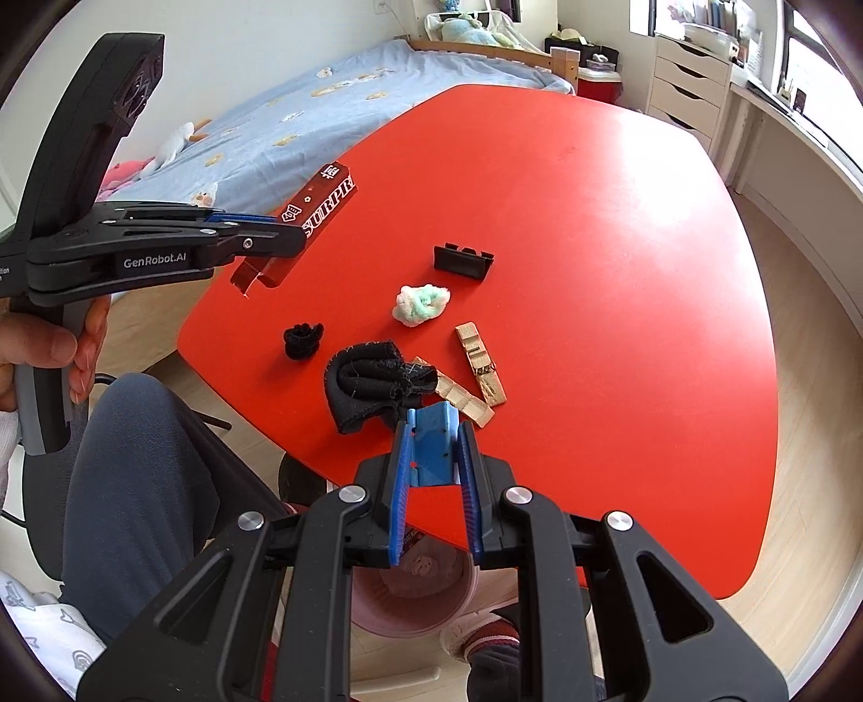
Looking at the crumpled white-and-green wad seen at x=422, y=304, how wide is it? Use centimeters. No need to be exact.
It's about 3 cm across.

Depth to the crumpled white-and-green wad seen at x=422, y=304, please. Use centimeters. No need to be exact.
Estimated at 21 cm.

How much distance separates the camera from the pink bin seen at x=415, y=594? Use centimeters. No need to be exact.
Around 47 cm.

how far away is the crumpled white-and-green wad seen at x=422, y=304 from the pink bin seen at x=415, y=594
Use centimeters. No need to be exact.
About 53 cm.

